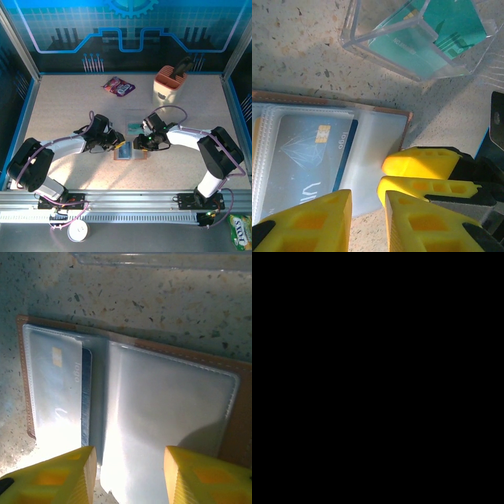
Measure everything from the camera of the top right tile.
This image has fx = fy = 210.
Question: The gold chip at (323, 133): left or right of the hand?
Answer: Left.

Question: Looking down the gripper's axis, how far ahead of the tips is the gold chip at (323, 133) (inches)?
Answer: Approximately 1.3 in.

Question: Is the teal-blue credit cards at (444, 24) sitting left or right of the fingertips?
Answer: Right.

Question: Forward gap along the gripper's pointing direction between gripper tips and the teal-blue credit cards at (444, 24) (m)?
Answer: Approximately 0.075 m.

